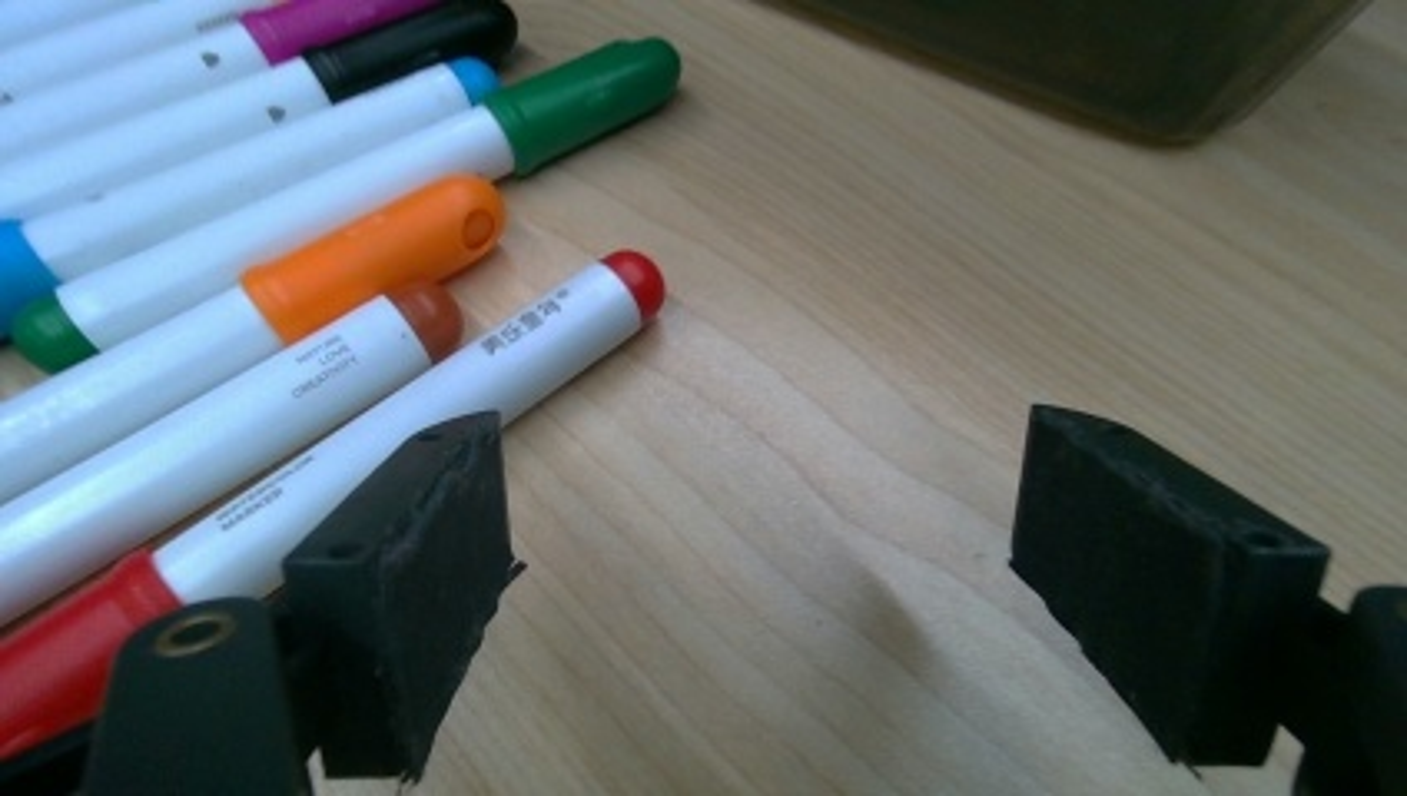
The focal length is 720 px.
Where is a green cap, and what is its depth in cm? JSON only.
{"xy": [559, 107], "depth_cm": 15.3}
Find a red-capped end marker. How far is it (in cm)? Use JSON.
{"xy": [632, 266], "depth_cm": 13.4}
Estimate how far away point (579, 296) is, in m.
0.129
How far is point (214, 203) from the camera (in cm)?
13.4
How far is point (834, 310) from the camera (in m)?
0.148
